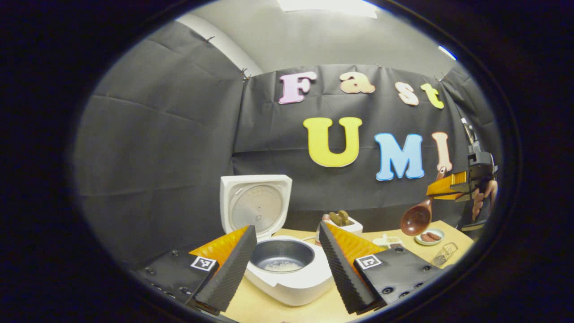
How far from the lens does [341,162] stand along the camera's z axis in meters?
0.809

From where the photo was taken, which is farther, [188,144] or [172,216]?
[188,144]

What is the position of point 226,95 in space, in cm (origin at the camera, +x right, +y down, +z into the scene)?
(-48.5, -61.3, 92.5)

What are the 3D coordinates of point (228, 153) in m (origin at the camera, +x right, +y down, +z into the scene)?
(-0.440, -0.089, 0.981)

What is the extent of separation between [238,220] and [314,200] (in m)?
0.537

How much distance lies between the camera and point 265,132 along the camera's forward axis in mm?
977

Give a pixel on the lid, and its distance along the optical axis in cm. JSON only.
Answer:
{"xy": [255, 206], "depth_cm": 45.5}

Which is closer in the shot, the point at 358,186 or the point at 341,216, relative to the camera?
the point at 341,216

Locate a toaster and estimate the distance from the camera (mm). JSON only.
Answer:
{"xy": [341, 222], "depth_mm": 593}

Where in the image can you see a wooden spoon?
(417,220)

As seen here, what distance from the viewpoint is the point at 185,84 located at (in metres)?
0.538

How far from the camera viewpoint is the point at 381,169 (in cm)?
74.0

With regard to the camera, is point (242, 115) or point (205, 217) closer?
point (205, 217)

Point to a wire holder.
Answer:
[444,255]

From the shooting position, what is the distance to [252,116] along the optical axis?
1.042m

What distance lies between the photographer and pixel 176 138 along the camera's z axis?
56.2cm

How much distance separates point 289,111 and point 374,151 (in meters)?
0.641

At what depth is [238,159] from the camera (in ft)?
3.303

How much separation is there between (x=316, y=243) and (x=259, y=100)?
3.916 ft

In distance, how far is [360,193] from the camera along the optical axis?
76.7 centimetres

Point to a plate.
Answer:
[429, 237]

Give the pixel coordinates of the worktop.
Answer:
(314, 309)

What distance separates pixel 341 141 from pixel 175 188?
3.229ft
